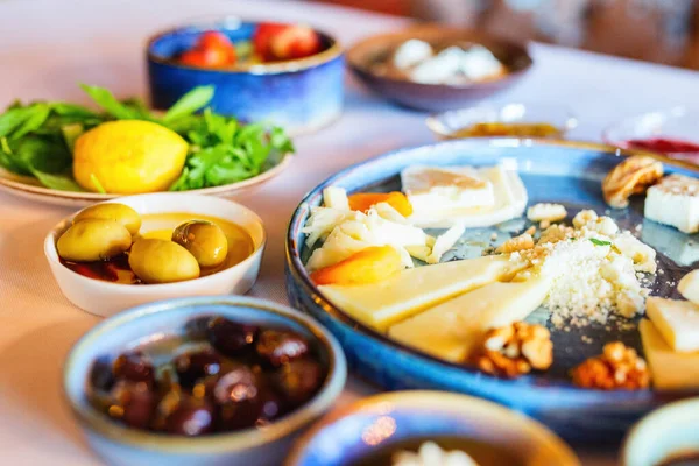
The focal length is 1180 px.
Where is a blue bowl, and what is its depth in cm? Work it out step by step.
Position in the image: (252, 84)
Opposite edges: (149, 61), (340, 96)
Size in pixels = sqrt((340 - 149)**2 + (96 - 61)**2) = 194 px
Physical size ~ 11.7 cm
Distance = focal length * physical size / size in pixels = 1180 * 11.7 / 194 = 71.2 cm
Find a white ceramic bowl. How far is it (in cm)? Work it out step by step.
Position in the image: (149, 294)
Opposite edges: (58, 282), (263, 233)
Size in pixels = sqrt((263 - 58)**2 + (282 - 233)**2) = 211 px
Physical size ~ 9.5 cm
Distance = focal length * physical size / size in pixels = 1180 * 9.5 / 211 = 53.1 cm
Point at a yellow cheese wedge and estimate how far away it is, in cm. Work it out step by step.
Position in the image: (416, 288)
Opposite edges: (334, 304), (523, 265)
Size in pixels = sqrt((523 - 334)**2 + (304 - 265)**2) = 193 px
Physical size ~ 8.5 cm
Distance = focal length * physical size / size in pixels = 1180 * 8.5 / 193 = 52.0 cm
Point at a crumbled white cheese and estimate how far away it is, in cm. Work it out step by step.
Position in the image: (592, 269)
Opposite edges: (520, 251), (648, 290)
Size in pixels = sqrt((648 - 520)**2 + (290 - 251)**2) = 134 px
Physical size ~ 6.2 cm
Distance = focal length * physical size / size in pixels = 1180 * 6.2 / 134 = 54.6 cm
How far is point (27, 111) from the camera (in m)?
0.656
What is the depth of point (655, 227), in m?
0.602
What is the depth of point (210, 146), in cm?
63.8
